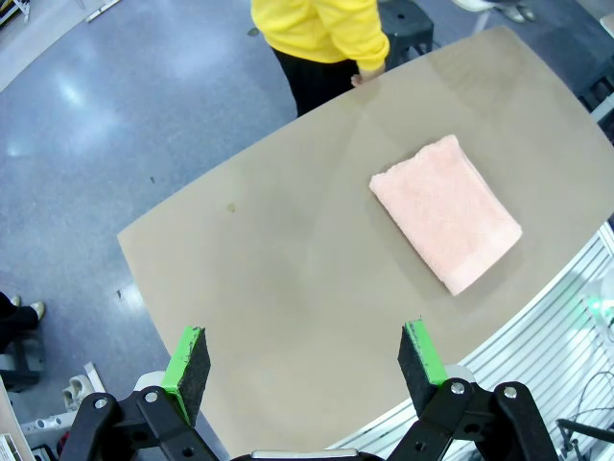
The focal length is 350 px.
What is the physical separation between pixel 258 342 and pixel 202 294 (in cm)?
14.4

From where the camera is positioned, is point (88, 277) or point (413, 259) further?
point (88, 277)

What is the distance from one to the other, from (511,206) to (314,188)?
0.425 m

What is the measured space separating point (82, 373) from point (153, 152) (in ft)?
4.187

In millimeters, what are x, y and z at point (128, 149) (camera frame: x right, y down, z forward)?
(-1028, -499, 1789)

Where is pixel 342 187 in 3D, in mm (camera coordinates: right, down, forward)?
(73, -96, 688)

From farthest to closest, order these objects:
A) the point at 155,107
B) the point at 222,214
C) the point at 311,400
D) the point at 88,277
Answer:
the point at 155,107 > the point at 88,277 > the point at 222,214 > the point at 311,400

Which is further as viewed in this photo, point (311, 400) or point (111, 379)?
point (111, 379)

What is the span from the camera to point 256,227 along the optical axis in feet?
2.237

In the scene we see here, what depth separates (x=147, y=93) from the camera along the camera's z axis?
1.880 m

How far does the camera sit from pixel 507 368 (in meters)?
0.699

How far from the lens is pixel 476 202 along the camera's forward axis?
598 mm

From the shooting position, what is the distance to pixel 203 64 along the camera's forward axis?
74.53 inches

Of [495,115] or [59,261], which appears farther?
[59,261]

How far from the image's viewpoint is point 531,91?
2.359ft

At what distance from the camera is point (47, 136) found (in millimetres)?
1900

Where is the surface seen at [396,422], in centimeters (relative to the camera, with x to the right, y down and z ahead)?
(20.4, 42.0, 69.3)

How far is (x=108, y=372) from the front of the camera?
1.491 metres

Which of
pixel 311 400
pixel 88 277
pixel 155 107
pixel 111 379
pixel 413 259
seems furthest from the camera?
pixel 155 107

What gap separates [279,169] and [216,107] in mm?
1313

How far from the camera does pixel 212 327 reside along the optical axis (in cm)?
63.8

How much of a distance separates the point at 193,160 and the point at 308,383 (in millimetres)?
1435

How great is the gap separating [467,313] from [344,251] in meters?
0.269
